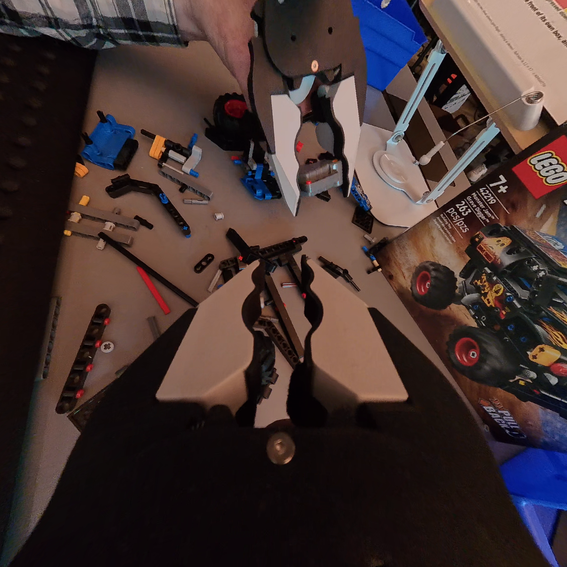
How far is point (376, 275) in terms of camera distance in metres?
0.307

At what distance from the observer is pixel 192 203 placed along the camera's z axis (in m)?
0.244

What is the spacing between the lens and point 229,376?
0.068m

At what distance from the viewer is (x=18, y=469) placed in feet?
0.442

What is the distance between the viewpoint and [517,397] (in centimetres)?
23.9

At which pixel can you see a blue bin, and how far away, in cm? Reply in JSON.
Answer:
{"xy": [389, 39], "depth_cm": 44.1}

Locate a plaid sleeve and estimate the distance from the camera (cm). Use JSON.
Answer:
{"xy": [91, 22], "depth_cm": 20.8}

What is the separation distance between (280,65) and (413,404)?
224 millimetres

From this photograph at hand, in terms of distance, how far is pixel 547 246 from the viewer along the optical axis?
0.184m

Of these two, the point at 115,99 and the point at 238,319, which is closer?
the point at 238,319

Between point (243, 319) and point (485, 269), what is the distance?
9.59 inches

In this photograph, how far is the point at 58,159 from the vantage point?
191 mm

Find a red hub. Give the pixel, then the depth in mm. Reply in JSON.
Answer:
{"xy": [229, 112], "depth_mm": 280}

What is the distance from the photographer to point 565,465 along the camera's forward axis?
0.229m

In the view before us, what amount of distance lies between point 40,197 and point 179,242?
9.7 centimetres

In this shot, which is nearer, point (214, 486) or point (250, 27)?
point (214, 486)

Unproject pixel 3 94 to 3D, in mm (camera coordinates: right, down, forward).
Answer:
(-224, -151, 191)

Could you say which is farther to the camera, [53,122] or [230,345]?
[53,122]

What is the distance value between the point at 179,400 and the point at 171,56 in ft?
1.414

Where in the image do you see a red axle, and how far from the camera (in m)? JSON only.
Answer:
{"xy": [152, 289], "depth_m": 0.194}

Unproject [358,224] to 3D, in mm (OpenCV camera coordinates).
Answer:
(103, -81, 327)
